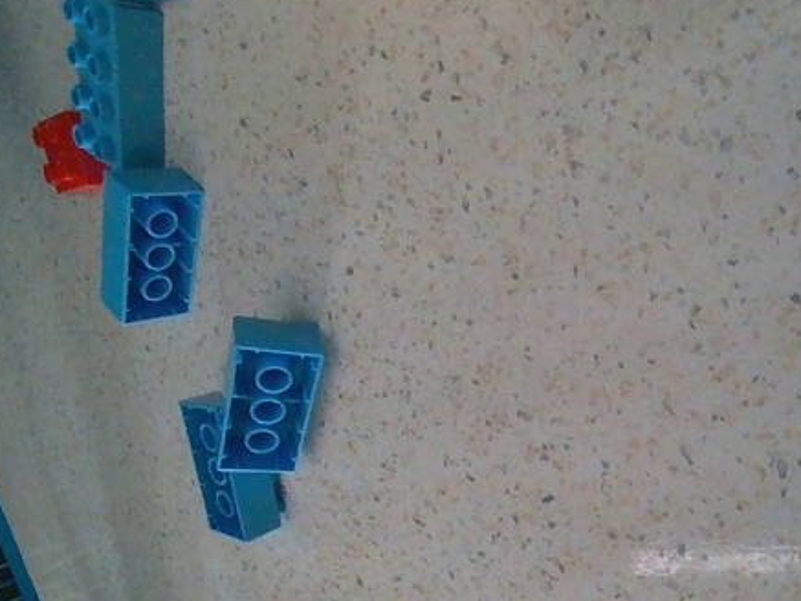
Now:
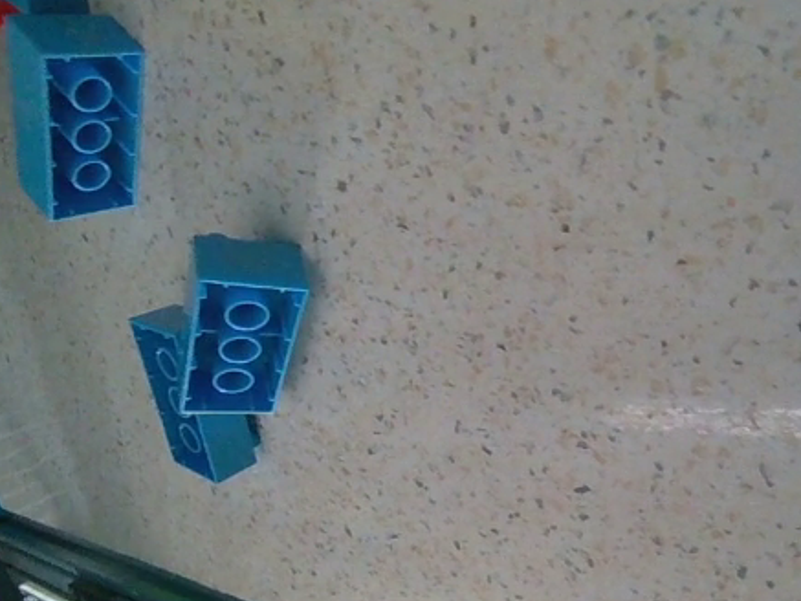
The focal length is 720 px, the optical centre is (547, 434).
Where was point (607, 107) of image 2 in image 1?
[535, 180]
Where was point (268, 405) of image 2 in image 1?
[291, 465]
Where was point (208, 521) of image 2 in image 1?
[238, 599]
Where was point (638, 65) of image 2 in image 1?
[553, 147]
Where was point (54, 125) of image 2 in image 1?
[131, 249]
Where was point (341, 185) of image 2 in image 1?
[349, 270]
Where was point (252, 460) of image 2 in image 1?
[277, 524]
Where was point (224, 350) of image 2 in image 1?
[255, 412]
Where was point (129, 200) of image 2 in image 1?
[185, 309]
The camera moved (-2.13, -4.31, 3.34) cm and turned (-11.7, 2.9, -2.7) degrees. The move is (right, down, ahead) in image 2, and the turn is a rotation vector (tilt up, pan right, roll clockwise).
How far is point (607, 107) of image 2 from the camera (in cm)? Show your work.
In image 1: (535, 180)
Lens distortion: small
With the camera's turn undone = (535, 180) rotated by (11.7, -2.9, 2.7) degrees = (512, -3)
Parallax in y = -3 − 107 = -110 px
Pixels from centre = -3 − 434 = -437 px
Depth = (focal length × move down − pixels from centre × move ahead) ÷ parallax = (720 × (-4.31) − (-437) × 3.34) ÷ (-110) = (-3103.2 − (-1459.58)) ÷ (-110) = -1643.62 ÷ (-110) = 14.9 cm
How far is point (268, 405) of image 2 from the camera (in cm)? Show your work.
In image 1: (291, 465)
Lens distortion: small
With the camera's turn undone = (291, 465) rotated by (11.7, -2.9, 2.7) degrees = (247, 303)
Parallax in y = 303 − 405 = -102 px
Pixels from centre = 303 − 434 = -131 px
Depth = (focal length × move down − pixels from centre × move ahead) ÷ parallax = (720 × (-4.31) − (-131) × 3.34) ÷ (-102) = (-3103.2 − (-437.54)) ÷ (-102) = -2665.66 ÷ (-102) = 26.1 cm
